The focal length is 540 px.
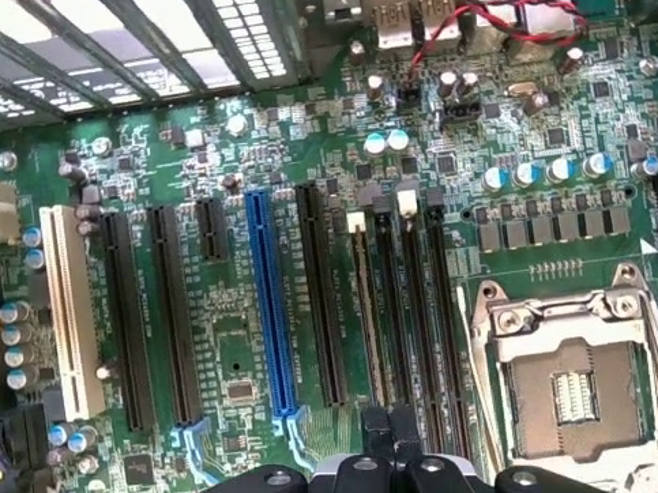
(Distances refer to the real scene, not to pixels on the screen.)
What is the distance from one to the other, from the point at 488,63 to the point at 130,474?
0.745 feet

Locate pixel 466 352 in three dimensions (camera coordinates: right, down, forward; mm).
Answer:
(56, 43, 213)

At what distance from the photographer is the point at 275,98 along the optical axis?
0.746ft

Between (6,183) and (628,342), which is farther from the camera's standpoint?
(6,183)

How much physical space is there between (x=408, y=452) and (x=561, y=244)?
0.128 meters

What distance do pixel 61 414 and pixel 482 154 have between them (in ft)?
0.673

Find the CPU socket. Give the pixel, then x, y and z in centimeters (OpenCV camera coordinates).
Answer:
[572,396], at (9.8, 6.1, 21.0)

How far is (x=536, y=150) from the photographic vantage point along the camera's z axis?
0.218m

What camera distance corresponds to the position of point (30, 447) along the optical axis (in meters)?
0.213

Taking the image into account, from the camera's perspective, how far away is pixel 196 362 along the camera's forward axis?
0.223 metres

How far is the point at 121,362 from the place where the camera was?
0.215m

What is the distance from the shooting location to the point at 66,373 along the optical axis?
211 millimetres

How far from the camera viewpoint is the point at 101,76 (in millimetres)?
198

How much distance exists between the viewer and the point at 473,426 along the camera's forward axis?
8.32 inches

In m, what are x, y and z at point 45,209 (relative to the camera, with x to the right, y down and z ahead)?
(-0.112, -0.015, 0.215)

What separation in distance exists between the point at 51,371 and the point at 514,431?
19.3 centimetres

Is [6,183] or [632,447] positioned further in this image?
[6,183]

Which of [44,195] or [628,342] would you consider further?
[44,195]
